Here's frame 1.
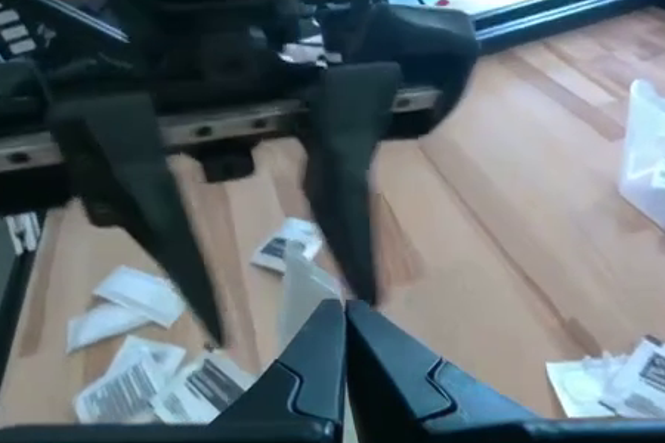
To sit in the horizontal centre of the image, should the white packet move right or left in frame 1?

Right

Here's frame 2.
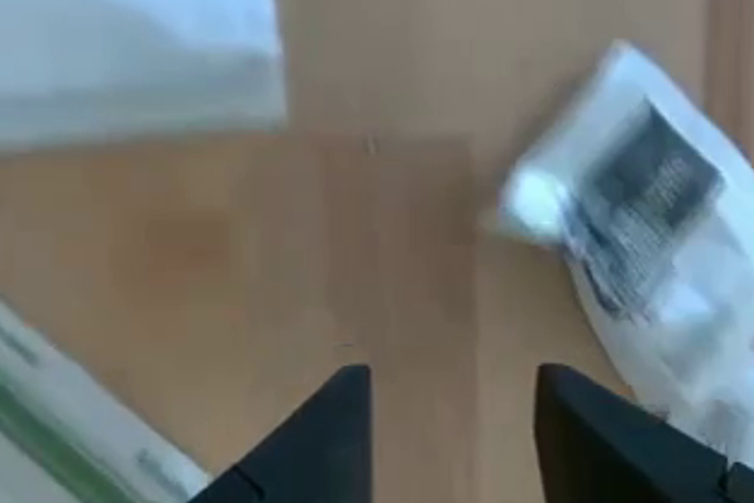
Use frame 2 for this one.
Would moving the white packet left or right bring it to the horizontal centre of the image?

Left

